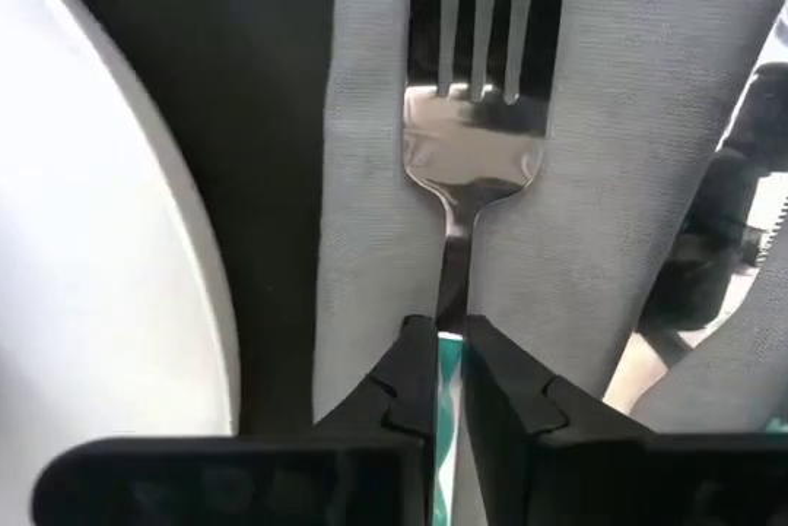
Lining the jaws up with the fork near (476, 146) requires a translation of 0.00 m to the right and 0.04 m up.
